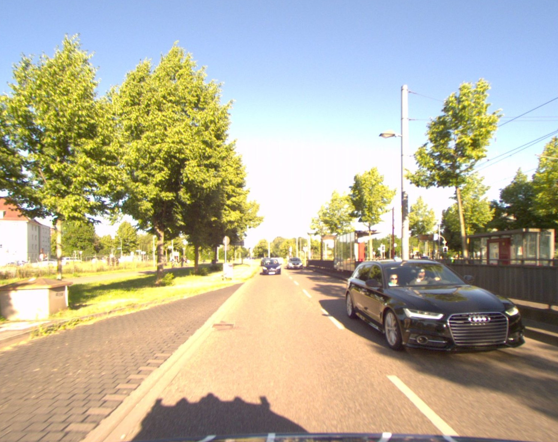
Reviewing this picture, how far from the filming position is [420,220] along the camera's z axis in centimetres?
3895

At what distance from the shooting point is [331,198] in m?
30.7

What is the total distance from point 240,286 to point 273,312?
29.8 feet

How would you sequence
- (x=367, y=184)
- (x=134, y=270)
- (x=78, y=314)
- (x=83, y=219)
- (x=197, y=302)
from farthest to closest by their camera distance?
(x=134, y=270) > (x=367, y=184) > (x=197, y=302) > (x=83, y=219) > (x=78, y=314)

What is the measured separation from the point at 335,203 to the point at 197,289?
1591 centimetres

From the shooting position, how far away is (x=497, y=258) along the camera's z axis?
26.6 meters

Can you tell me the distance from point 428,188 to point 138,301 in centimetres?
1047

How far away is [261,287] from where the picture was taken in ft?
59.3

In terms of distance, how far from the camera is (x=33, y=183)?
9.83 metres

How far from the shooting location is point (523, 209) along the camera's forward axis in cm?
3862

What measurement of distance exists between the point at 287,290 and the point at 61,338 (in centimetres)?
1111

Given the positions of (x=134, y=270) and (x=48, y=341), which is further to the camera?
(x=134, y=270)

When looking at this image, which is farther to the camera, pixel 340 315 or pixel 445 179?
pixel 445 179

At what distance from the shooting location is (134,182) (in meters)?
18.4

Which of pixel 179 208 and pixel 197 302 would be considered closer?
pixel 197 302

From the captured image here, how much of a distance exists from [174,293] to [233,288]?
4.19 metres

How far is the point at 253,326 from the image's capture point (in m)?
8.26

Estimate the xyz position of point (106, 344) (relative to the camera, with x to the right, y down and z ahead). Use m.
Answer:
(-3.34, 2.37, 6.28)

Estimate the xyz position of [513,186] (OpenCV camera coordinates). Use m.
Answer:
(28.16, -3.95, 42.40)

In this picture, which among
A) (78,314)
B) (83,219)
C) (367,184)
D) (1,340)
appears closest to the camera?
(1,340)

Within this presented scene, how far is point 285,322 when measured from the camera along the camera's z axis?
28.3ft

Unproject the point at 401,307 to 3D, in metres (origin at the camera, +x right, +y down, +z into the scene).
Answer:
(2.14, 1.54, 5.91)

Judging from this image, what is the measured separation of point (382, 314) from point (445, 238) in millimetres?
68387
